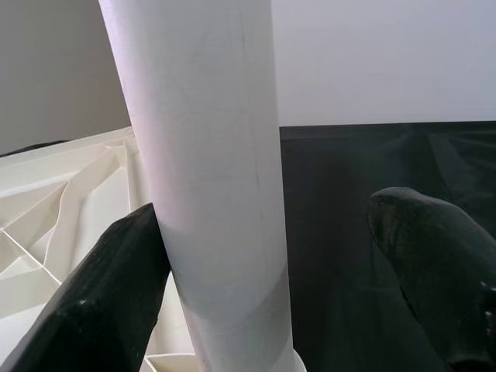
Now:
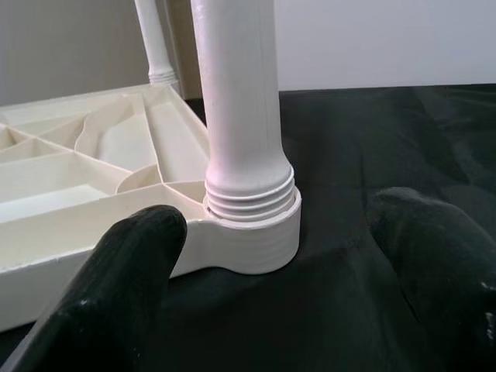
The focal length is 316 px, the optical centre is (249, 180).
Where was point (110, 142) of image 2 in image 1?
[92, 217]
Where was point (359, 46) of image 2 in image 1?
[365, 87]
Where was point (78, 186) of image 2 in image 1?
hidden
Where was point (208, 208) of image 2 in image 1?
out of view
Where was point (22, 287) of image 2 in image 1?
out of view
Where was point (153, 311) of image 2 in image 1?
on the gripper
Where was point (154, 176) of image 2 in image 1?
hidden
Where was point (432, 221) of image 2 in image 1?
on the gripper
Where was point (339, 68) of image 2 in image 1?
[343, 109]
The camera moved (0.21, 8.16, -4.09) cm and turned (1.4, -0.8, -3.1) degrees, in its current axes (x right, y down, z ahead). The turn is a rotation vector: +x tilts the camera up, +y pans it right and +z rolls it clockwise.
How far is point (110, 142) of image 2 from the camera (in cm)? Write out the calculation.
Match in image 1: (92, 217)
Lens distortion: small
Without the rotation = (92, 217) rotated by (-1.4, 0.8, 3.1) degrees = (95, 216)
Shift in y = 216 − 142 = 74 px
Pixels from centre = 216 − 180 = 36 px
Depth = (focal length × move down − pixels from centre × move ahead) ÷ shift = (316 × 8.16 − 36 × (-4.09)) ÷ 74 = (2578.56 − (-147.24)) ÷ 74 = 2725.8 ÷ 74 = 36.8 cm
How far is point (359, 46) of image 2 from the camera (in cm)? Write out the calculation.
Match in image 1: (365, 87)
Lens distortion: small
Without the rotation = (365, 87) rotated by (-1.4, 0.8, 3.1) degrees = (374, 101)
Shift in y = 101 − 46 = 55 px
Pixels from centre = 101 − 180 = -79 px
Depth = (focal length × move down − pixels from centre × move ahead) ÷ shift = (316 × 8.16 − (-79) × (-4.09)) ÷ 55 = (2578.56 − 323.11) ÷ 55 = 2255.45 ÷ 55 = 41.0 cm
